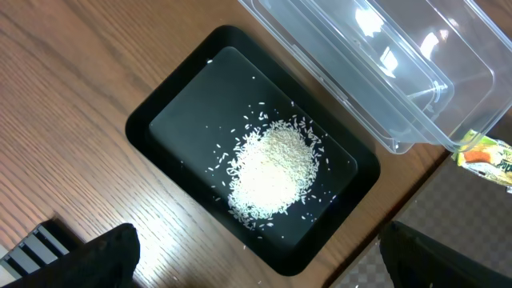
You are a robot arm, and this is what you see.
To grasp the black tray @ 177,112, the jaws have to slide left.
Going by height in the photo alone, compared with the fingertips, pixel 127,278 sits lower.
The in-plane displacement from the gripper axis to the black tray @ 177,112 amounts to 4.1 inches left and 1.6 inches down.
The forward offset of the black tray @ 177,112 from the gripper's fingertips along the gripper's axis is 9.9 inches.
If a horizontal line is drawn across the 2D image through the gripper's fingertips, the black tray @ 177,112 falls above it.
